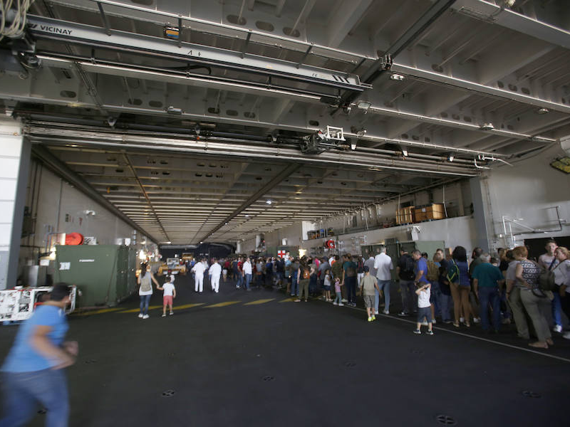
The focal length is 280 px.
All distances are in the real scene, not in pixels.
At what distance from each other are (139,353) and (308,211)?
17.8 m

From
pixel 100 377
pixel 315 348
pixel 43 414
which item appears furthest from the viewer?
pixel 315 348

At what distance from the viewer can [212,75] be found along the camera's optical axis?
5926 mm

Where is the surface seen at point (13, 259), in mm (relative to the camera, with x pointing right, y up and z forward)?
(-7545, -1280, 7600)

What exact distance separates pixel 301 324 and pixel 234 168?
25.7ft

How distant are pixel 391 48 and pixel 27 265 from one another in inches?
482

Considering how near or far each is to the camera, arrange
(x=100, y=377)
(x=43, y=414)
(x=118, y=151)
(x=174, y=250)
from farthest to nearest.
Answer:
(x=174, y=250) > (x=118, y=151) > (x=100, y=377) > (x=43, y=414)

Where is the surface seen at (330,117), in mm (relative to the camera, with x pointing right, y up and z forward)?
(1411, 3039, 8886)

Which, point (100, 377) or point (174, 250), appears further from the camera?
point (174, 250)

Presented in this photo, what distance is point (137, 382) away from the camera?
3801mm

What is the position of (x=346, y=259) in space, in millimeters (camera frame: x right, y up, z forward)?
(2106, -1586, 9724)

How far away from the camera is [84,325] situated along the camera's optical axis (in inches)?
285

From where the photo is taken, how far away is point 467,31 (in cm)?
577

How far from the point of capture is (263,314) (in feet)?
26.7

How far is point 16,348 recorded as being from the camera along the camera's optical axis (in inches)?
86.5

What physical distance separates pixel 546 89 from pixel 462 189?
6.94m

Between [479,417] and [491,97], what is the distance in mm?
7993

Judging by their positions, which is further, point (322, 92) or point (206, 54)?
point (322, 92)

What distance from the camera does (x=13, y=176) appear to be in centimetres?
771

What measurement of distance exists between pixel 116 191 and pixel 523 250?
16.2m

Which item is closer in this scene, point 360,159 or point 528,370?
point 528,370

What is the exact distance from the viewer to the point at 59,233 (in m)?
11.2

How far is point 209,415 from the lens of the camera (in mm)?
2963
